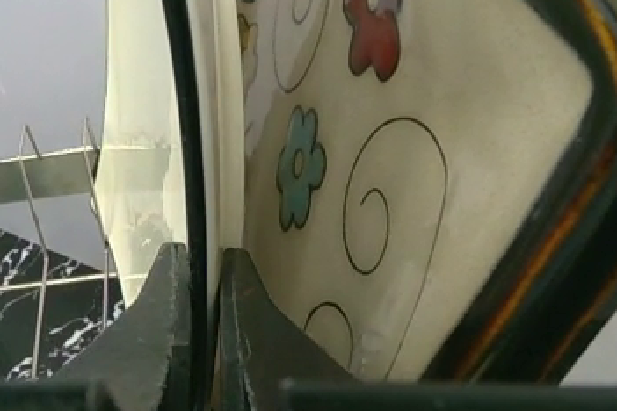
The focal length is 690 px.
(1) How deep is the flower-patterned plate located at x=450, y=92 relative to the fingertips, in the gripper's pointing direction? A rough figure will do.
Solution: About 0.01 m.
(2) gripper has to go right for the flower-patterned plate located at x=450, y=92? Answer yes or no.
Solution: yes
